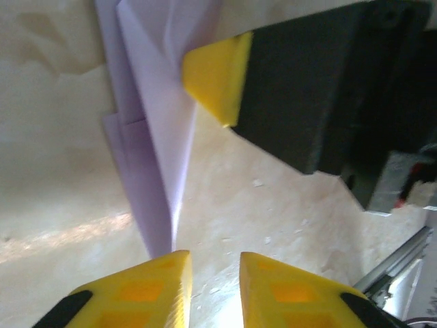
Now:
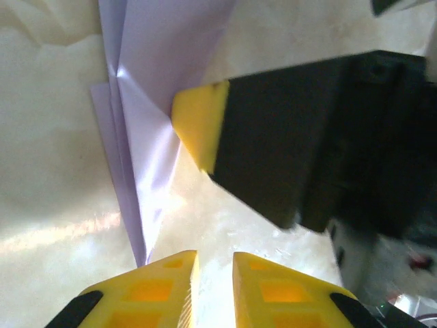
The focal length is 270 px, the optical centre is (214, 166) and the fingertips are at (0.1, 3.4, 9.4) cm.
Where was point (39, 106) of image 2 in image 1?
[56, 128]
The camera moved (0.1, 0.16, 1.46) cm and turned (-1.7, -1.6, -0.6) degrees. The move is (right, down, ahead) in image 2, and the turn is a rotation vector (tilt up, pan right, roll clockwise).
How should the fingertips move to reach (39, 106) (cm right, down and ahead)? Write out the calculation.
Same point in image 1: (56, 128)
Lens distortion: small
Without the rotation = (56, 128) rotated by (1.7, 1.6, 0.6) degrees = (66, 119)
Parallax in x = 66 - 39 = 27 px
Pixels from centre = 66 - 214 = -148 px
Depth = (focal length * move right - pixels from centre * move ahead) / parallax = (270 * 0.1 - (-148) * 1.46) / 27 = (27 - (-216.08)) / 27 = 243.08 / 27 = 9.0 cm
Right of the camera = (x - centre x) * depth / focal length = (39 - 214) * 9.0 / 270 = -5.8 cm
Down from the camera = (y - centre y) * depth / focal length = (106 - 166) * 9.0 / 270 = -2.0 cm
From the fingertips = (right, down, depth) - fingertips = (-5.8, -2.0, 9.0) - (0.1, 3.4, 9.4) = (-5.9, -5.4, -0.4) cm
Between the fingers? no
